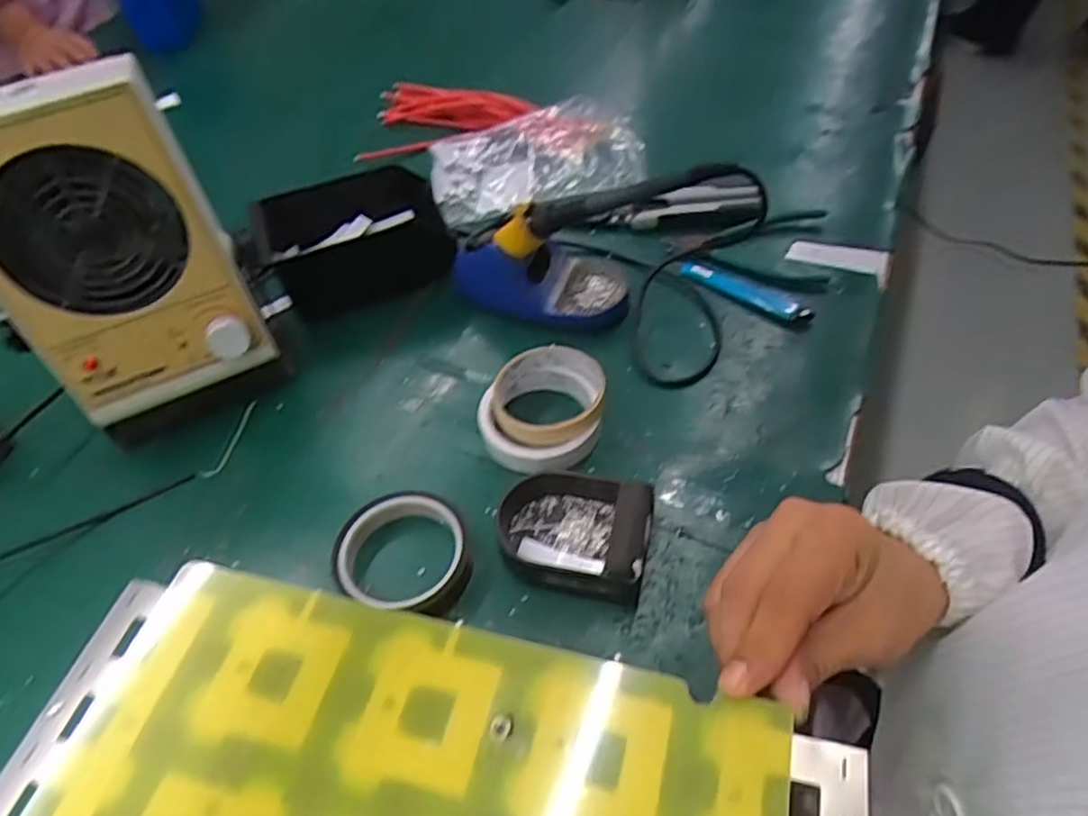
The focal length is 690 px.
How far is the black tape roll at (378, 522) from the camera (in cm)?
47.2
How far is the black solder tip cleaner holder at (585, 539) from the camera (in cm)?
46.5
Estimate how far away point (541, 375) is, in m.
0.513
